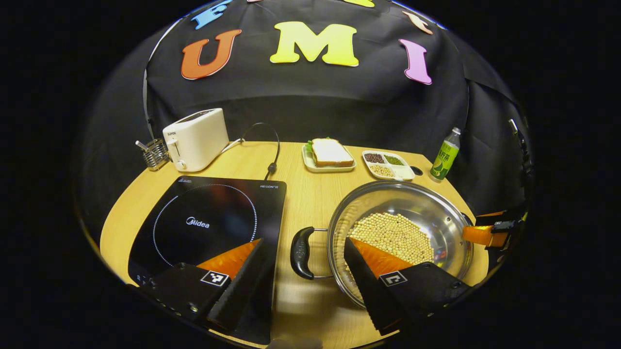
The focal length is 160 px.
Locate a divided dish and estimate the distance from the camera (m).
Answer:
[387, 165], 0.411 m

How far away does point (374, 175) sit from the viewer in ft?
1.255

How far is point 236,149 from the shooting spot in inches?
19.28

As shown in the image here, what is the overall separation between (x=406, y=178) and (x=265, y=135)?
53.4 cm

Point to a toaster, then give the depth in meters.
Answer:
(195,139), 0.314 meters

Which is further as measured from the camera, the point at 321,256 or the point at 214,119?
the point at 214,119

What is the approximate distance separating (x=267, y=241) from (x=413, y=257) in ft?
0.746

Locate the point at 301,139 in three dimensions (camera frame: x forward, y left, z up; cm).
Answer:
(61.5, 3.3, 17.2)

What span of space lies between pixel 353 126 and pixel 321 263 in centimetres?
56.7

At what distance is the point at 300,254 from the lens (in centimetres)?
14.6

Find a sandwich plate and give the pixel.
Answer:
(330, 156)

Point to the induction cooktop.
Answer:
(209, 223)

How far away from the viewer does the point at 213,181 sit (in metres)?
0.270

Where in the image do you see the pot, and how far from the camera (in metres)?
[402, 237], 0.211 metres

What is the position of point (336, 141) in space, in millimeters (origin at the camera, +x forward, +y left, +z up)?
(467, -85, 123)

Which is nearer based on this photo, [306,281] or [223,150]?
[306,281]

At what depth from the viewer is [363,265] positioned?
0.093m

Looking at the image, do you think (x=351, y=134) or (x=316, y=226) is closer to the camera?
(x=316, y=226)

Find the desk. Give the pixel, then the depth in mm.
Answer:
(310,194), 332 mm

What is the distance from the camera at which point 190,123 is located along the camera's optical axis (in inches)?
11.33

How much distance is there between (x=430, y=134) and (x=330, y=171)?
625mm

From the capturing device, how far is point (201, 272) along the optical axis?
0.203 ft

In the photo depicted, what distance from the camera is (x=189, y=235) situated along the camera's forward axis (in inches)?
6.35
